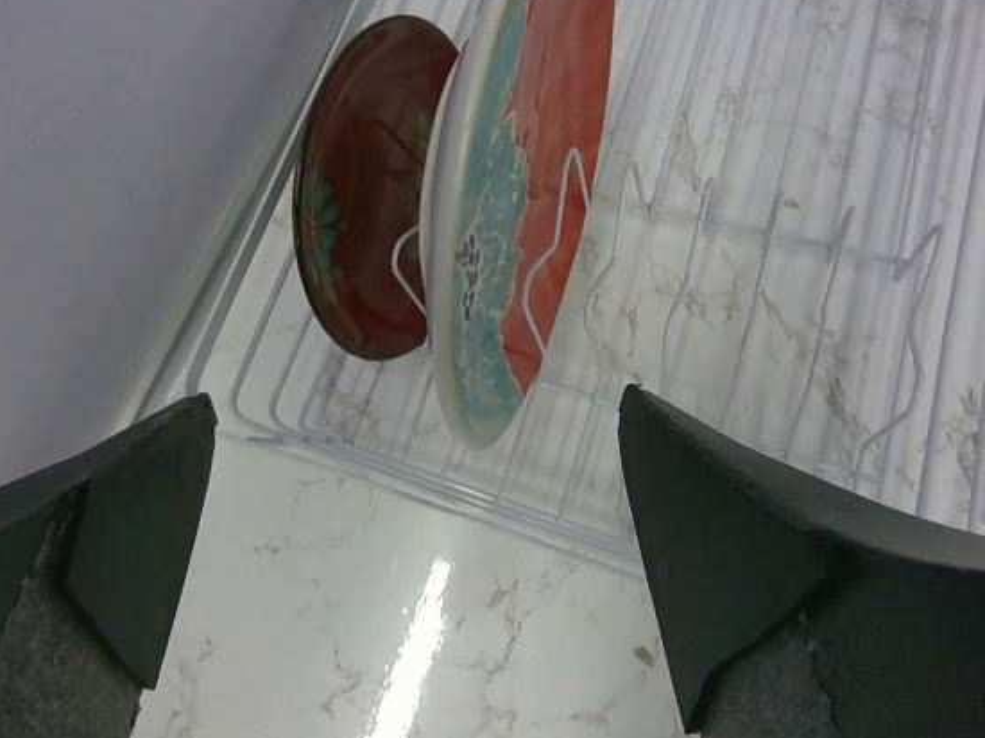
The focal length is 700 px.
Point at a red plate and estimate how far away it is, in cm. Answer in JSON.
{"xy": [378, 97], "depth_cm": 31.4}
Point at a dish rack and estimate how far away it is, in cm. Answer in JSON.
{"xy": [779, 271], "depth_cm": 37.4}
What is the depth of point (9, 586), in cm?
7.6
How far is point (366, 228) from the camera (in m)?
0.33
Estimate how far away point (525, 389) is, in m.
0.34
